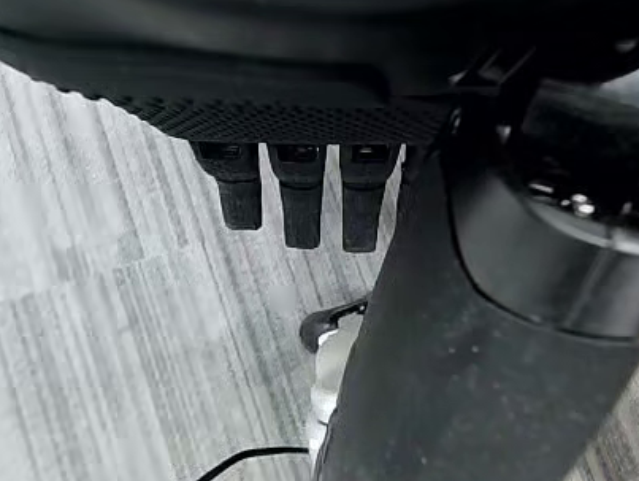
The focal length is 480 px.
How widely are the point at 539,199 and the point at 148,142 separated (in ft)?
2.156

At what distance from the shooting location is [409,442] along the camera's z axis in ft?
0.282

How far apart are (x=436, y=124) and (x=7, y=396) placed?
672 millimetres

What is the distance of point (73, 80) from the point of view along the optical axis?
0.222 ft

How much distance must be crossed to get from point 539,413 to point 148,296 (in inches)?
23.68

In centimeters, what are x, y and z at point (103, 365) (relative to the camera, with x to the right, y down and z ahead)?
(-26.1, 15.2, 60.5)

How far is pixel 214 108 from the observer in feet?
0.262

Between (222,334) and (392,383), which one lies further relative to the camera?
(222,334)

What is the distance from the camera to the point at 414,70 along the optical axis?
62 millimetres

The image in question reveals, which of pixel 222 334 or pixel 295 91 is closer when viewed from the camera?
pixel 295 91

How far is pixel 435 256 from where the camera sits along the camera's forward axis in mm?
73

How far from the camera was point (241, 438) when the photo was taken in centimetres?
60.9

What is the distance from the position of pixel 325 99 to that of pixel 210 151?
0.067 meters

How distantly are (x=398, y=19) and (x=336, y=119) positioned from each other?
0.095ft

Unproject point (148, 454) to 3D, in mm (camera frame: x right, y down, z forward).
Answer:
(-205, 257, 598)

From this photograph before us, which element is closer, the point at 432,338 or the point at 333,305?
the point at 432,338

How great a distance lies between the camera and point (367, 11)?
5.3 cm

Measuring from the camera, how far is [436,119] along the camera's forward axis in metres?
0.081

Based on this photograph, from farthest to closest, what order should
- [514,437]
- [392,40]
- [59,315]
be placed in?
[59,315] > [514,437] > [392,40]

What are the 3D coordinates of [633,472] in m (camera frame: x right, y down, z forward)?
(0.410, 0.302, 0.619)

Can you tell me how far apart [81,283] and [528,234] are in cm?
64.4

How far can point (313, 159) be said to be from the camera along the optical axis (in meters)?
0.146

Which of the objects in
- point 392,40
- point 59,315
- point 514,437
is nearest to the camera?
point 392,40
